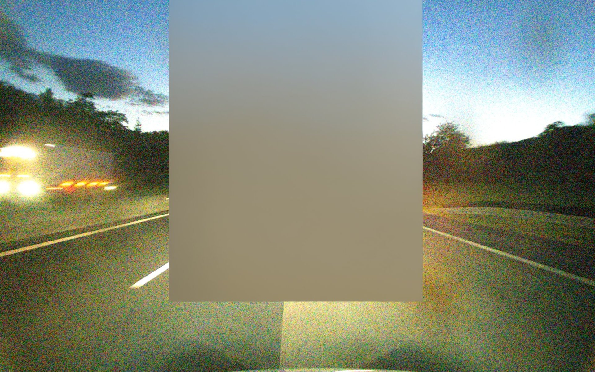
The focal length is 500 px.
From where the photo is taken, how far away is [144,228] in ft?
55.3

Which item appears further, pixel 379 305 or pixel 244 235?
pixel 244 235

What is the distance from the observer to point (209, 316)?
19.1ft

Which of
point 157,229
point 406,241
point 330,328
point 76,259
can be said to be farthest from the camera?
point 157,229

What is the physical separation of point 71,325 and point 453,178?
149ft

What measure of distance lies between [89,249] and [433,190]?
127 ft

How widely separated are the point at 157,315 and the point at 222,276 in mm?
2507

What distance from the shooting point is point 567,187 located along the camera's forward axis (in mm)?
24446

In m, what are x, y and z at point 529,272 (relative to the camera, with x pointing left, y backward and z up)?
(-4.15, -9.12, -1.56)

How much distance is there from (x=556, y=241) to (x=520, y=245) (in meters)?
2.04

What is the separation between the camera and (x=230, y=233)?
15.5 meters

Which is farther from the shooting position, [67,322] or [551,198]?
[551,198]

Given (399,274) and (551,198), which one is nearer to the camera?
(399,274)

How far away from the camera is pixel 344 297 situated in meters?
6.94

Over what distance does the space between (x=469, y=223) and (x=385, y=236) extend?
296 inches

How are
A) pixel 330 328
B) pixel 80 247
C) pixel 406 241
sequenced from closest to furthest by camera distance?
1. pixel 330 328
2. pixel 80 247
3. pixel 406 241

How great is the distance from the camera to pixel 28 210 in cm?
1373

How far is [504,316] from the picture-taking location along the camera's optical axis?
19.8 feet

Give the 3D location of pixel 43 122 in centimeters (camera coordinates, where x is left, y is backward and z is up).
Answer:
(3053, -5897, 677)

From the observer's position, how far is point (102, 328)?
17.2 ft

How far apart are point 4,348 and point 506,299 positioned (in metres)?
5.99

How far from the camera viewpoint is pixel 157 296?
687 centimetres

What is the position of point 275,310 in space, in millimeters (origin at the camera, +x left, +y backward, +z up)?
(328, -6206, -1507)
